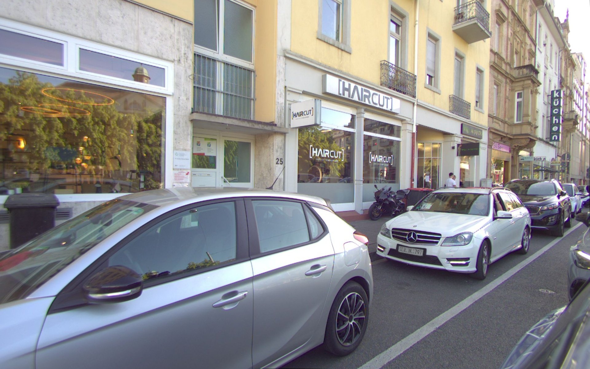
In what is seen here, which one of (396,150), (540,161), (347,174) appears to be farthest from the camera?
(540,161)

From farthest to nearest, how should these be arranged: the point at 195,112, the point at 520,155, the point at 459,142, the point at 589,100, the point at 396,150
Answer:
1. the point at 589,100
2. the point at 520,155
3. the point at 459,142
4. the point at 396,150
5. the point at 195,112

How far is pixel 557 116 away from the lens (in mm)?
28841

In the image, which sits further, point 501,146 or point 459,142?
point 501,146

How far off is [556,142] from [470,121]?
23306 mm

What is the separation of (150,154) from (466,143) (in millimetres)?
14363

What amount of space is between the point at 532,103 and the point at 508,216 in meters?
21.1

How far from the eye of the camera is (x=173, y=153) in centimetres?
603

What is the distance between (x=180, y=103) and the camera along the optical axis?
6.10 metres

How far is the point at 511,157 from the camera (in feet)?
68.7

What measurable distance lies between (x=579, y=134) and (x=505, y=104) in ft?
116

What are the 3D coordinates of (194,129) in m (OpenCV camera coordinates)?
(-2.29, -1.17, 7.21)

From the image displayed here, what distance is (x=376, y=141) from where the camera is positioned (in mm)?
14922

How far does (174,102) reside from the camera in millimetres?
6021

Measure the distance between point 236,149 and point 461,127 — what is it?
12.1m

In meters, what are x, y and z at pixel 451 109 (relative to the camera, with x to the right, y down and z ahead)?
(7.47, -3.20, 14.21)

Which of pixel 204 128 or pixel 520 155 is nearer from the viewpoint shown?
pixel 204 128

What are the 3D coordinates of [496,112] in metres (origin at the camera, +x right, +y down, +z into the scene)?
(13.25, -4.27, 19.70)

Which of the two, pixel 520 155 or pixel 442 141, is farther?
pixel 520 155

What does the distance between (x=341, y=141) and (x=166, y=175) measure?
618cm

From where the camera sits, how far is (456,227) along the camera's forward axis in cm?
487

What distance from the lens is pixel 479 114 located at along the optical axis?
17.0 meters

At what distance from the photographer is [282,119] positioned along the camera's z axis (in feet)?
25.7
